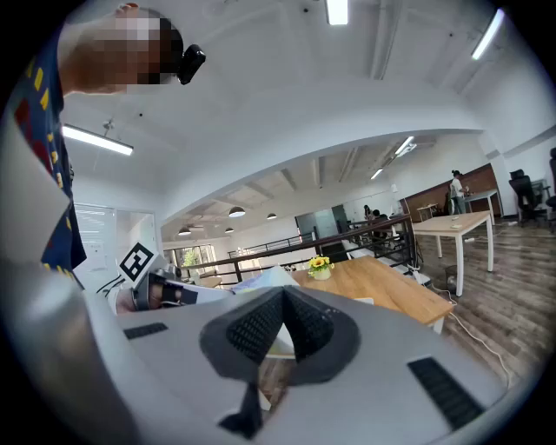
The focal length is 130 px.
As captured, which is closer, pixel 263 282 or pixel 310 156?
pixel 263 282

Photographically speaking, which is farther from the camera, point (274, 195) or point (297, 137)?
point (274, 195)

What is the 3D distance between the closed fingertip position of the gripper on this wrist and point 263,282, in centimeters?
8.3

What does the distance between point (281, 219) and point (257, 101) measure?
554.9 centimetres

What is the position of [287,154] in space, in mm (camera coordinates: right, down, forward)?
(63, -956, 1744)

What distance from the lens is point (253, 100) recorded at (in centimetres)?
187.8

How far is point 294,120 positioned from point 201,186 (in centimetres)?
197.7

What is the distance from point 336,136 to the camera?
5.152 feet

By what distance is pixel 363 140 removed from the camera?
4.905 ft

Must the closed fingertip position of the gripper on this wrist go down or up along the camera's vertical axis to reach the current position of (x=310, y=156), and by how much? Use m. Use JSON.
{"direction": "up", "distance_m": 0.976}

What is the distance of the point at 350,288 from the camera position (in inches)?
25.69

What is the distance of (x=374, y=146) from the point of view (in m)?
3.737

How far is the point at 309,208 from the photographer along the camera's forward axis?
6.741 metres

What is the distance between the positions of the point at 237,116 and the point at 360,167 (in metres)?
5.622

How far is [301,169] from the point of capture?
520.2cm

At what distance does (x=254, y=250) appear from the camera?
6.862m

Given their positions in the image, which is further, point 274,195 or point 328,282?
point 274,195

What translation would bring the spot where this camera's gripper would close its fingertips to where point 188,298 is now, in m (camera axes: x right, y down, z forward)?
(-0.123, 0.054, 0.038)

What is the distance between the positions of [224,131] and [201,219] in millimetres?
4850

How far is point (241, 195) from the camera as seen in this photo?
5.823 metres

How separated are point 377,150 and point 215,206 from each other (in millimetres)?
7211

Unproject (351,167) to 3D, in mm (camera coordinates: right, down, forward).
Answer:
(3010, -2378, 5139)

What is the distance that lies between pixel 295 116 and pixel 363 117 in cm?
104.2

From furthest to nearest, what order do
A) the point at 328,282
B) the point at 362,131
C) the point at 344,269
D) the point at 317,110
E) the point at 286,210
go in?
the point at 286,210 → the point at 317,110 → the point at 362,131 → the point at 344,269 → the point at 328,282

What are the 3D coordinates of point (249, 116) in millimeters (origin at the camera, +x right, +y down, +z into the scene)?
(-585, -1876, 1930)

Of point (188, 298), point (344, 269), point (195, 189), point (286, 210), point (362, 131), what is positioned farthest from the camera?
point (286, 210)

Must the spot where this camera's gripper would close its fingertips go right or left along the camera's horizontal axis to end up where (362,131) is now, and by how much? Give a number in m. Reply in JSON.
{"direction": "right", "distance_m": 1.133}
